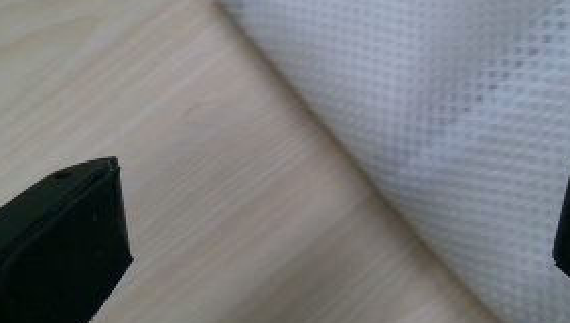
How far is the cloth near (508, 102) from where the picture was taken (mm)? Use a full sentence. The camera sees the cloth near (508, 102) at a depth of 150mm.
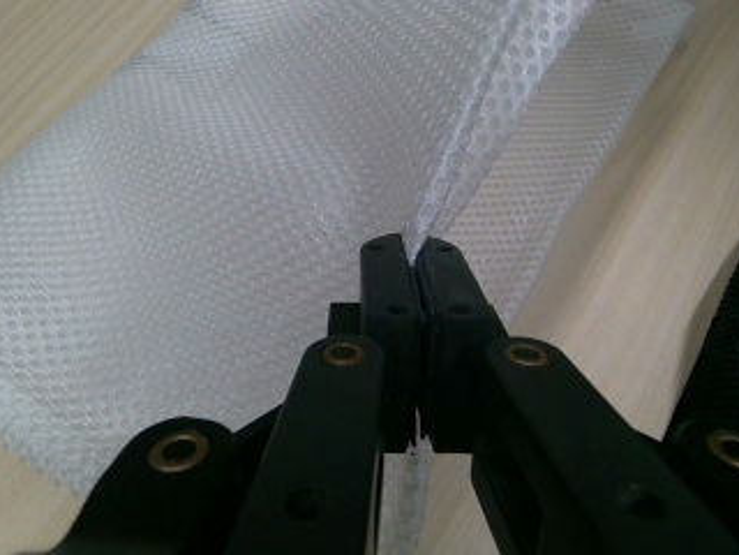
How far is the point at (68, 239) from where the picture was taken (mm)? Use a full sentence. The camera sees the point at (68, 239) at a depth of 182mm.
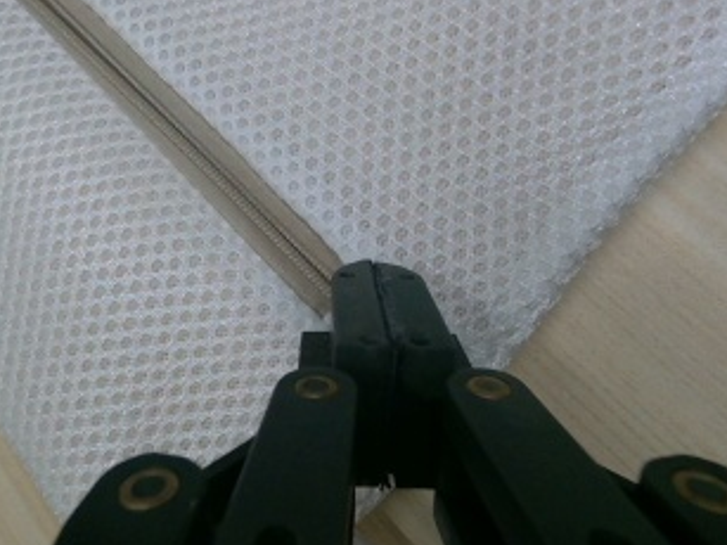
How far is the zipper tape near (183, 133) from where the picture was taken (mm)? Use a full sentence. The camera sees the zipper tape near (183, 133) at a depth of 123mm.
